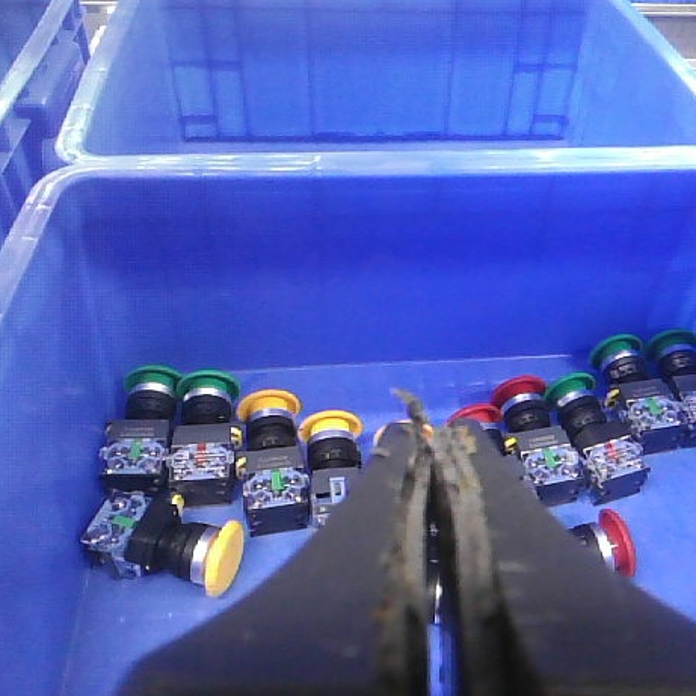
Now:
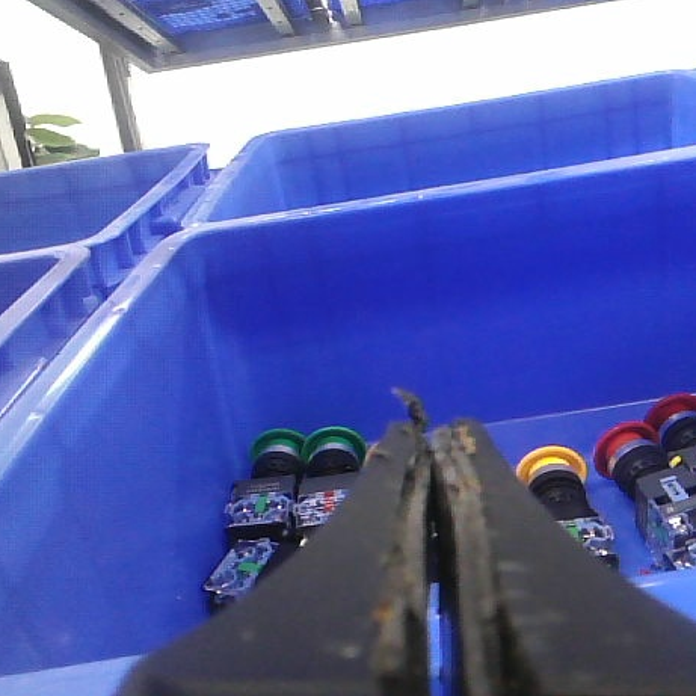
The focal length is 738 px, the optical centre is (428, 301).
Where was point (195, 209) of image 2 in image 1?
[71, 117]
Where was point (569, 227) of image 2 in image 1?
[460, 216]
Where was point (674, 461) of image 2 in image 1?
[509, 441]
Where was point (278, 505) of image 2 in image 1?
[152, 452]
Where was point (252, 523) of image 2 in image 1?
[127, 471]
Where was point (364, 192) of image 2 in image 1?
[258, 55]
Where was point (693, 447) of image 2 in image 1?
[527, 432]
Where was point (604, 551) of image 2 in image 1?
hidden
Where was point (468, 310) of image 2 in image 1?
[352, 274]
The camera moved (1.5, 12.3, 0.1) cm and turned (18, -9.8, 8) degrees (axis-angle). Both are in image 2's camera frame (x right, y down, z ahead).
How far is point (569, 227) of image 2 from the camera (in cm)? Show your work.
In image 1: (460, 216)
Lens distortion: small
With the camera's turn undone = (460, 216) rotated by (-18, 9.8, -8) degrees = (595, 438)
Parallax in y = 438 - 227 = 211 px
Pixels from centre = 438 - 301 = 137 px
Depth = (focal length * move down - pixels from centre * move ahead) / parallax = (738 * 12.3 - 137 * 0.1) / 211 = (9077.4 - 13.7) / 211 = 9063.7 / 211 = 43.0 cm
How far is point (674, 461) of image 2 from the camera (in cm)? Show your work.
In image 1: (509, 441)
Lens distortion: small
With the camera's turn undone = (509, 441) rotated by (-18, 9.8, -8) degrees = (699, 692)
Parallax in y = 692 - 461 = 231 px
Pixels from centre = 692 - 301 = 391 px
Depth = (focal length * move down - pixels from centre * move ahead) / parallax = (738 * 12.3 - 391 * 0.1) / 231 = (9077.4 - 39.1) / 231 = 9038.3 / 231 = 39.1 cm
